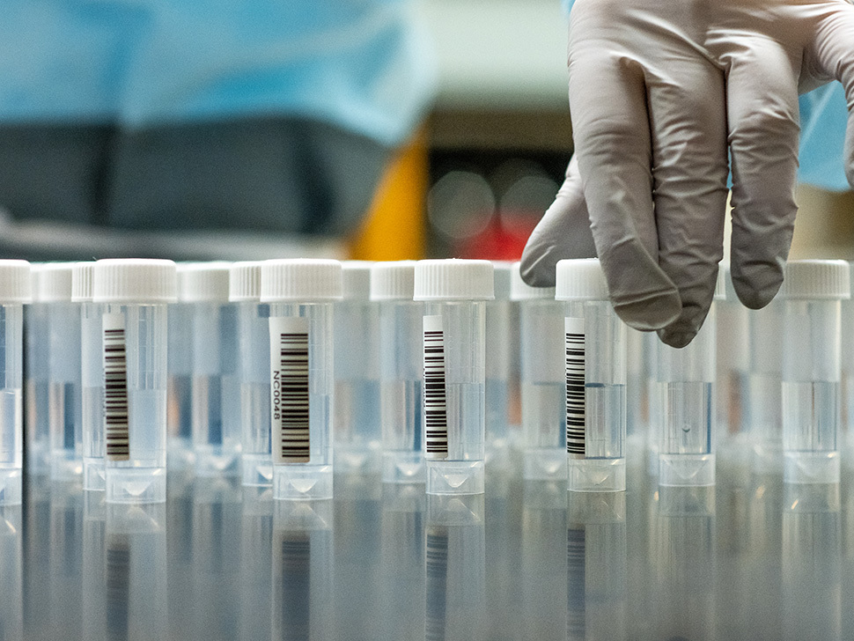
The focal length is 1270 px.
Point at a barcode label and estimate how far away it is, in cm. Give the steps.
Position in the image: (115, 387)
Opposite edges: (112, 313), (119, 460)
Span in the image = sqrt((119 - 112)**2 + (460 - 313)**2) = 147 px
Real span ~ 3.6 cm
Distance from the camera = focal length * real span / span in the image = 1270 * 3.6 / 147 = 31.1 cm
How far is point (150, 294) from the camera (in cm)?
31.1
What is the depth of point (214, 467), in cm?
36.0
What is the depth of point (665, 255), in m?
0.303
